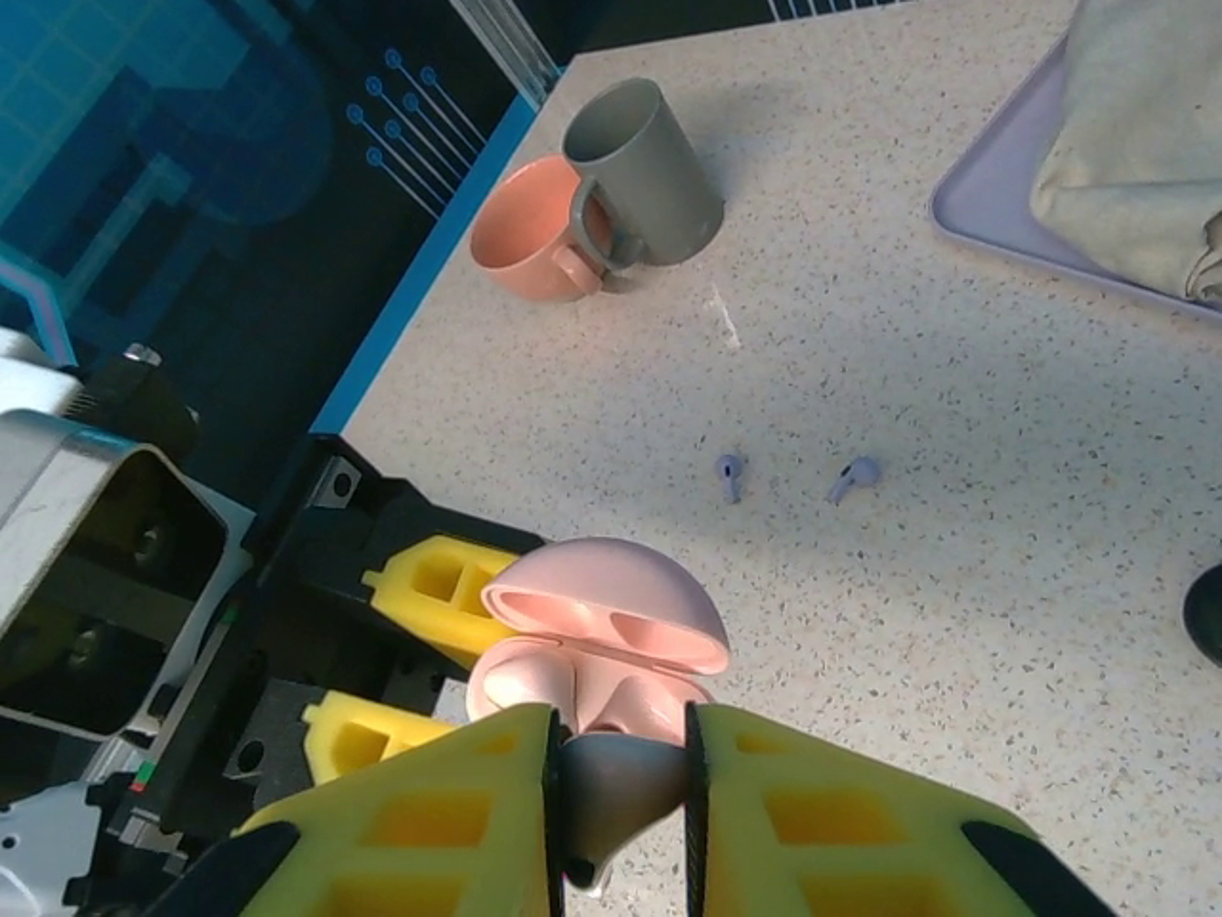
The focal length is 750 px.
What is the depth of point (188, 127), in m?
0.649
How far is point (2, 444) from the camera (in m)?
0.108
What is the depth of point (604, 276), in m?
0.631
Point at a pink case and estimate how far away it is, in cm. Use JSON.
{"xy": [613, 619], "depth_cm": 13.1}
